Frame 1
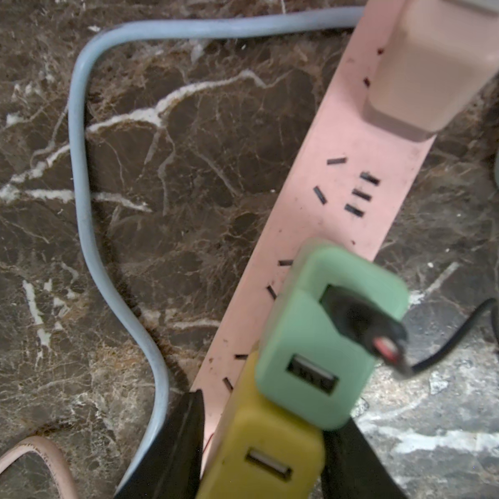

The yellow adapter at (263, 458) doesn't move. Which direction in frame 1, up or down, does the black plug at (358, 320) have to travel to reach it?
Down.

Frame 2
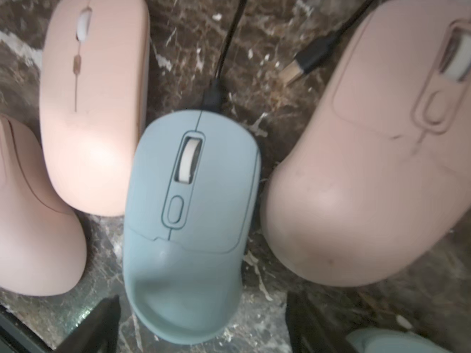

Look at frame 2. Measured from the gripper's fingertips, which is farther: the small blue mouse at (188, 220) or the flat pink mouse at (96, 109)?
The flat pink mouse.

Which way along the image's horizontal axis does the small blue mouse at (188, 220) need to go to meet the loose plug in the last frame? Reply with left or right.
Right.

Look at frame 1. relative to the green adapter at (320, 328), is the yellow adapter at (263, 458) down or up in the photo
Down.

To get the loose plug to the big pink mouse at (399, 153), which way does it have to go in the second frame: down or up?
Down.

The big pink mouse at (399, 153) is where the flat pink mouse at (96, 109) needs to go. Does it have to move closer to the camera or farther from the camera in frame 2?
Closer.

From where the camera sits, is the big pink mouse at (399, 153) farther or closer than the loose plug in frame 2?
Closer.

